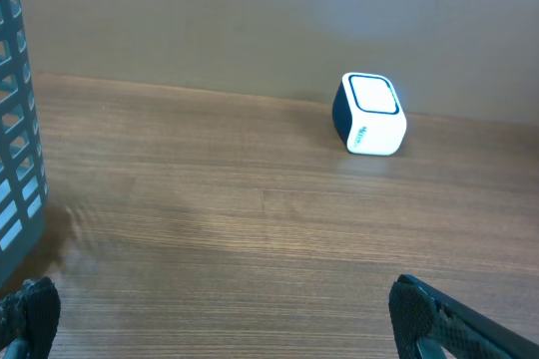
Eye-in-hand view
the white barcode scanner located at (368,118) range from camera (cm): 48.0
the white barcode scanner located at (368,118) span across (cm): 10.7
